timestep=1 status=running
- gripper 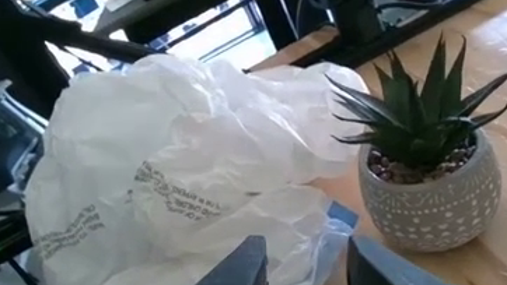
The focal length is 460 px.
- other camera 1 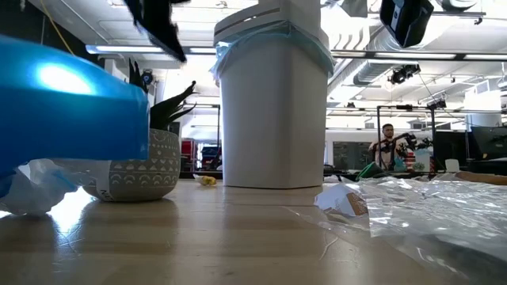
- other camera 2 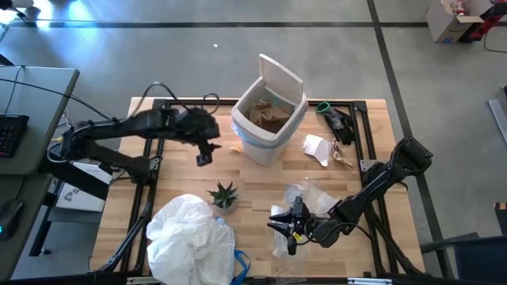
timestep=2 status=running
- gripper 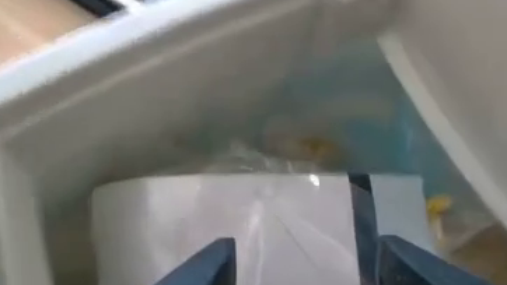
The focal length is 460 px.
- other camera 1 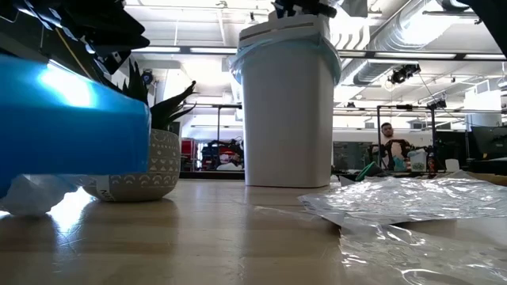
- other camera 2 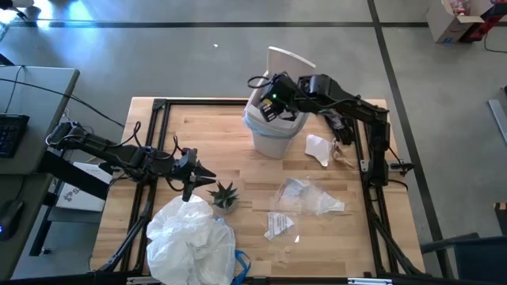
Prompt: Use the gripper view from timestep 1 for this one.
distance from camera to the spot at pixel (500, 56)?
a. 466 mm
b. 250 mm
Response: a

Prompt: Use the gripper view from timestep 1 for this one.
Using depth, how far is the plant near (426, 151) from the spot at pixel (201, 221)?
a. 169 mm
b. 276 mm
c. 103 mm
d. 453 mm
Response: a

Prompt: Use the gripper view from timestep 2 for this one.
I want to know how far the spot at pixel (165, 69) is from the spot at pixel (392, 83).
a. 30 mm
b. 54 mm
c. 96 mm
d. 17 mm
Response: c

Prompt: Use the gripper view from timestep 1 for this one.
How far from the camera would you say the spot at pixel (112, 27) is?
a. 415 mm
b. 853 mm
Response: b

